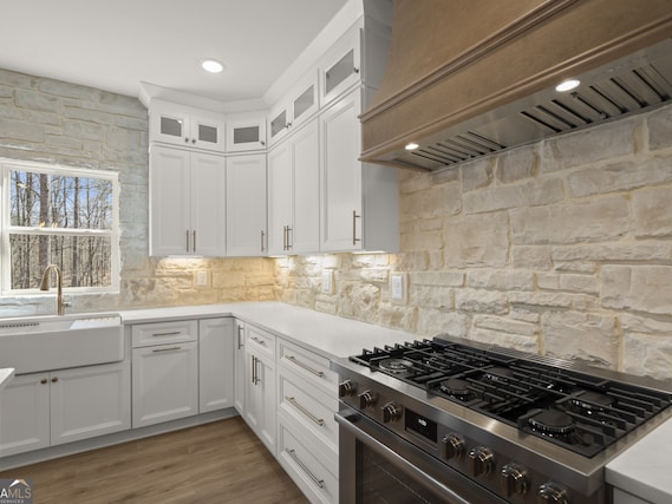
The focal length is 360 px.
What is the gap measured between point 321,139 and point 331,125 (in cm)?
12

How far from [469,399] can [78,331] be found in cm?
262

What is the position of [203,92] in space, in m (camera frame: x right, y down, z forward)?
(-1.18, -1.43, 3.22)

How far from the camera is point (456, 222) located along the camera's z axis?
189cm

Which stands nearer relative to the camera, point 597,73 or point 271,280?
point 597,73

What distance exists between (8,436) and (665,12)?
3665 mm

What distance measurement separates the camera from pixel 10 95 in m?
2.88

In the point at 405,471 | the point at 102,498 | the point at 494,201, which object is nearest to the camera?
the point at 405,471

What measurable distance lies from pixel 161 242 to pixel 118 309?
0.74 m

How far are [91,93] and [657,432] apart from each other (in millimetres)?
4168

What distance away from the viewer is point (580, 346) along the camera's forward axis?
139cm

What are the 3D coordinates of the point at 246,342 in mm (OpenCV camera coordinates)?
(-700, 708, 2811)

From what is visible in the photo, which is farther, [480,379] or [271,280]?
[271,280]

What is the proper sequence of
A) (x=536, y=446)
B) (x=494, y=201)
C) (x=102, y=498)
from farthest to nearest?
(x=102, y=498) → (x=494, y=201) → (x=536, y=446)

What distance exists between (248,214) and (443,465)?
279cm

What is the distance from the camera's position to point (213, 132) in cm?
339

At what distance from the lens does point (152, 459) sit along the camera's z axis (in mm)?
2502

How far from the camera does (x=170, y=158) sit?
10.5 ft

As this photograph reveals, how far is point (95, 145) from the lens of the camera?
10.5 ft

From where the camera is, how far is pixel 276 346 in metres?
2.28

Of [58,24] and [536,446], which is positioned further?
[58,24]

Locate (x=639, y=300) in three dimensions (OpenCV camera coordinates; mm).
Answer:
(1033, 165, 1230)

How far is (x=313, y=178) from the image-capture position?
8.35 feet
